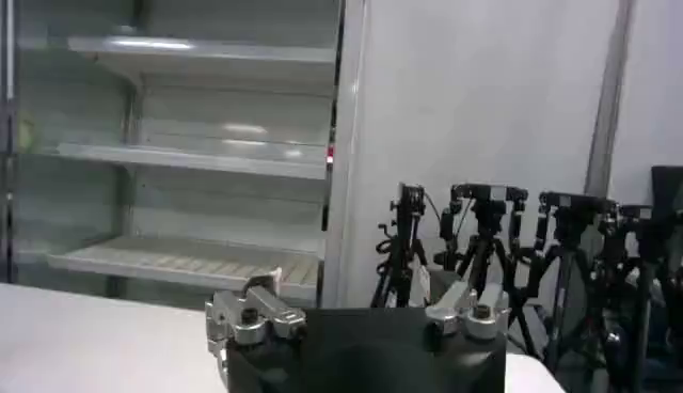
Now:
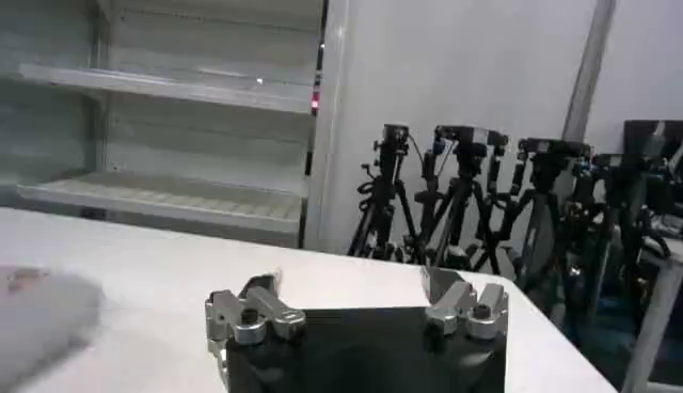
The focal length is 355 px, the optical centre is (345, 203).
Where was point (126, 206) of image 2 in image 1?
[147, 273]
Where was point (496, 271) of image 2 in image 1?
[526, 333]
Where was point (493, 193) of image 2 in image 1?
[516, 249]
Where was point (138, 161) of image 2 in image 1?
[161, 224]
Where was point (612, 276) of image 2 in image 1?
[657, 339]
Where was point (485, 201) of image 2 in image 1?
[508, 258]
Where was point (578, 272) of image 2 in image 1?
[618, 338]
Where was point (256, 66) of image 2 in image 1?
[274, 129]
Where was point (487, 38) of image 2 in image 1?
[498, 93]
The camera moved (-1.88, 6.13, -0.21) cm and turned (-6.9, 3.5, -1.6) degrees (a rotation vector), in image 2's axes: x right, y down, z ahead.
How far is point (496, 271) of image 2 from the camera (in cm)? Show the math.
In image 1: (526, 333)
Lens distortion: small
Corrected for the turn = (526, 333) rotated by (6.9, -3.5, 1.6) degrees = (491, 288)
Parallax in y = 288 - 271 = 17 px
Pixels from centre = 288 - 203 = 85 px
Depth = (focal length * move down - pixels from centre * move ahead) / parallax = (355 * 6.13 - 85 * (-0.21)) / 17 = (2176.15 - (-17.85)) / 17 = 2194 / 17 = 129.1 cm
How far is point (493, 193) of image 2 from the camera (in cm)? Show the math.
In image 1: (516, 249)
Lens distortion: small
Corrected for the turn = (516, 249) rotated by (6.9, -3.5, 1.6) degrees = (488, 210)
Parallax in y = 210 - 193 = 17 px
Pixels from centre = 210 - 203 = 7 px
Depth = (focal length * move down - pixels from centre * move ahead) / parallax = (355 * 6.13 - 7 * (-0.21)) / 17 = (2176.15 - (-1.47)) / 17 = 2177.62 / 17 = 128.1 cm
